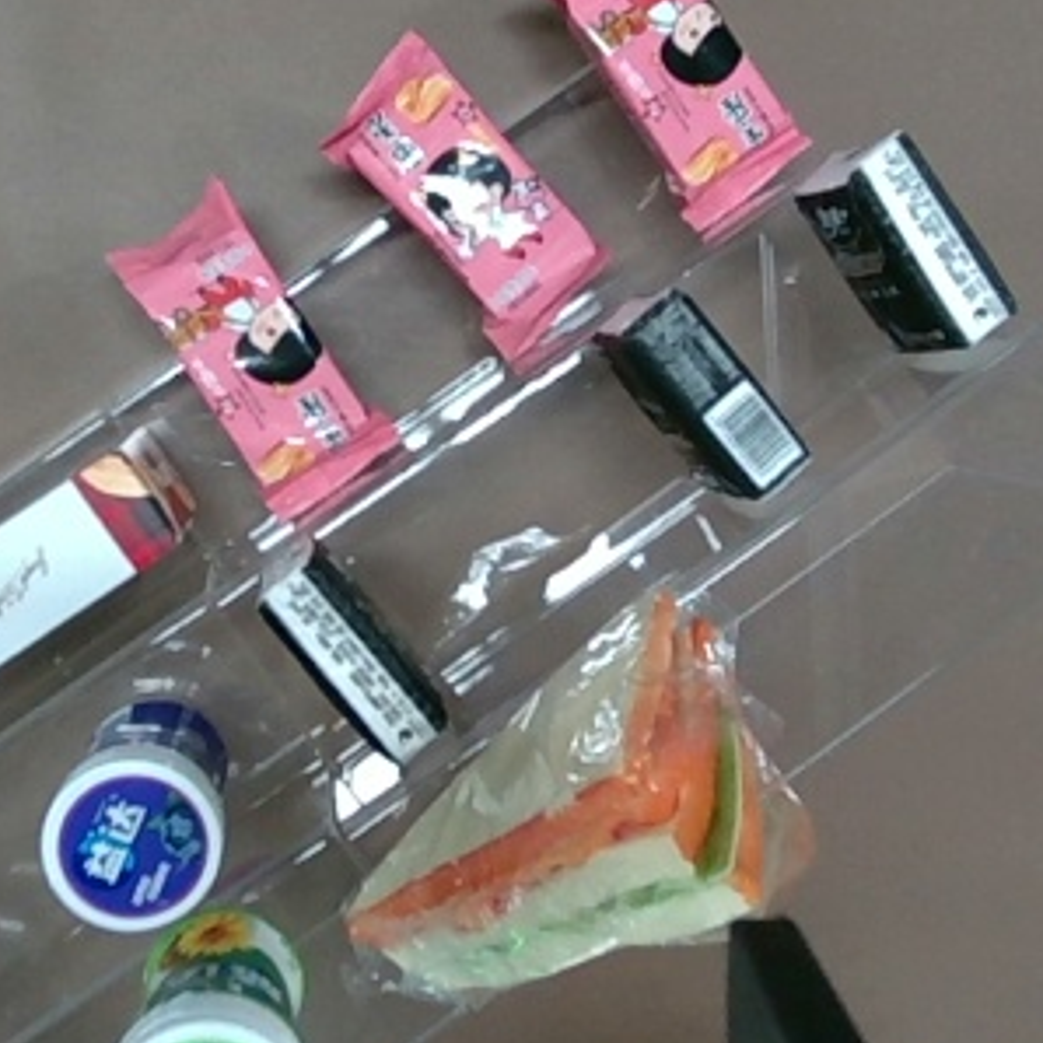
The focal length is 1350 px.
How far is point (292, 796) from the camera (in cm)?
56.5
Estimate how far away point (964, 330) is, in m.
0.453
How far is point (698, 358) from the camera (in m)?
0.445
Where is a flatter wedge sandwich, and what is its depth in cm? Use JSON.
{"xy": [586, 827], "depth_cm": 35.4}
